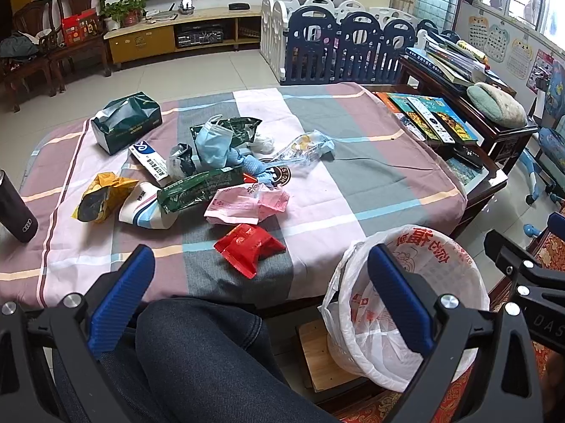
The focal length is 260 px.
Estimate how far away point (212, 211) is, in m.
0.383
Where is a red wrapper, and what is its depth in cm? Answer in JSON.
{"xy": [245, 244], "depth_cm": 34.9}
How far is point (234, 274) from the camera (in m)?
0.350
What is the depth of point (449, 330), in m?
0.052
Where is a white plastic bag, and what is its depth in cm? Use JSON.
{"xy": [366, 343], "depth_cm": 41.1}
